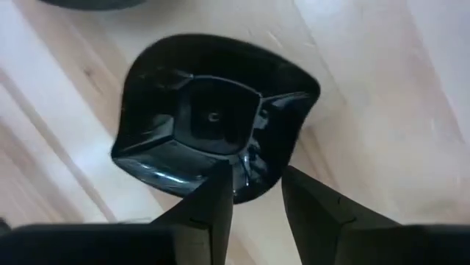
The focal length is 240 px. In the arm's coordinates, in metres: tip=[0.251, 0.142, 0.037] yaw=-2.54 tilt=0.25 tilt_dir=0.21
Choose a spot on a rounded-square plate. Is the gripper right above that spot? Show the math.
Rounded-square plate: at (209, 117)
Where the gripper would land: (261, 164)
Gap right in the picture ≈ -0.026 m
Gap up in the picture ≈ 0.024 m
Picture right, in the arm's axes = (cos(yaw), sin(yaw)) = (cos(-2.54), sin(-2.54)) = (-0.824, -0.566)
Picture up, in the arm's axes = (-sin(yaw), cos(yaw)) = (0.566, -0.824)
Move = gap right * picture right + gap up * picture up = -0.026 * (-0.824, -0.566) + 0.024 * (0.566, -0.824) = (0.035, -0.005) m
Goal = tip + move = (0.251, 0.142) + (0.035, -0.005) = (0.286, 0.137) m
Distance to move = sqrt(0.035^2 + (-0.005)^2) = 0.035 m
Lined up (within 0.02 m)? 0.035 >= 0.02, so no
